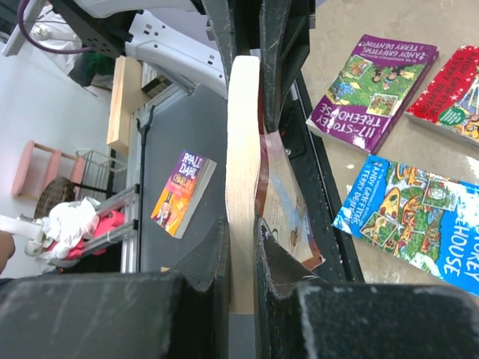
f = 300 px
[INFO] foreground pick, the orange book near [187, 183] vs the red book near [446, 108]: the red book
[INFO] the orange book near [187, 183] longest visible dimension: 19.3cm
